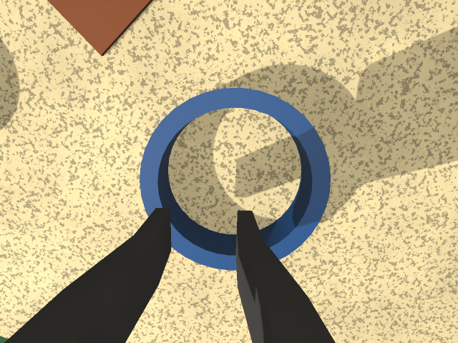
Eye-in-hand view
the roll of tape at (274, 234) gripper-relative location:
3.7 cm to the right, 1.2 cm down, 2.0 cm forward
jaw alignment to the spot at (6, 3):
10.0 cm to the left, 10.6 cm up
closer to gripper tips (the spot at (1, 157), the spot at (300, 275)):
the spot at (300, 275)
